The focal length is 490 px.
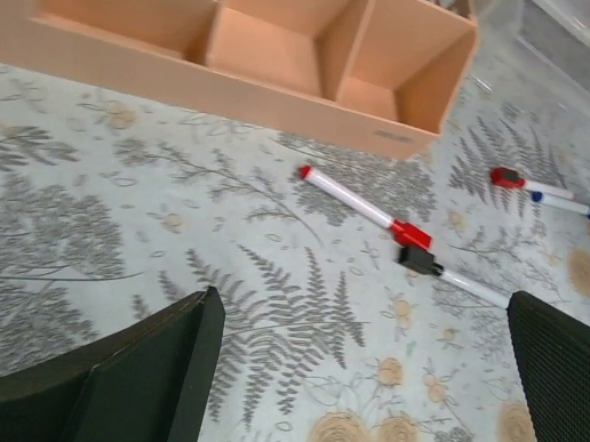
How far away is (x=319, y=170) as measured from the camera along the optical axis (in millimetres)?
337

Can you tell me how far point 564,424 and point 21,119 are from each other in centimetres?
28.0

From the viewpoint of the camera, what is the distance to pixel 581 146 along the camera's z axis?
0.48m

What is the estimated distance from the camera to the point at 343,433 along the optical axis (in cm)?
28.2

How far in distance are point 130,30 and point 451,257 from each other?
256mm

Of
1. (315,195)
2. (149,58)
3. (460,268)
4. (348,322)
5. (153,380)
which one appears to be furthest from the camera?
(460,268)

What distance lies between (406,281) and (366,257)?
0.114 feet

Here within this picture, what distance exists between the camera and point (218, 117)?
320 mm

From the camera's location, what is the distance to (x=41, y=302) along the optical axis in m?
0.25

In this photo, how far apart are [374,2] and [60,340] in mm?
255

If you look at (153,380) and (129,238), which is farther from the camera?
(129,238)

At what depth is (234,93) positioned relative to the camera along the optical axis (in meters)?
0.30

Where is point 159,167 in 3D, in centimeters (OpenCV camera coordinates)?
(-7.5, -3.0, 29.4)

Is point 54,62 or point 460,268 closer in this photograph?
point 54,62

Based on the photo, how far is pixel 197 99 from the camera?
30.4 centimetres

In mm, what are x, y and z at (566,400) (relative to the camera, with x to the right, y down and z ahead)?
(58, 38, 96)

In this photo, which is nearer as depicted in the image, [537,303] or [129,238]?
[537,303]

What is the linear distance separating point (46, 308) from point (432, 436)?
0.762 ft

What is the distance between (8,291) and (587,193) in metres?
0.48

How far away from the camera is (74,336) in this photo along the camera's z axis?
0.25 m

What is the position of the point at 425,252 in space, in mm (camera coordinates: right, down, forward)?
(92, 22, 335)

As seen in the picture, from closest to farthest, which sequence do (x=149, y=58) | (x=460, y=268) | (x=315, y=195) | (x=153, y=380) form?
(x=153, y=380), (x=149, y=58), (x=315, y=195), (x=460, y=268)

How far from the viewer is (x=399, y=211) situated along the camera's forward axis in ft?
1.16
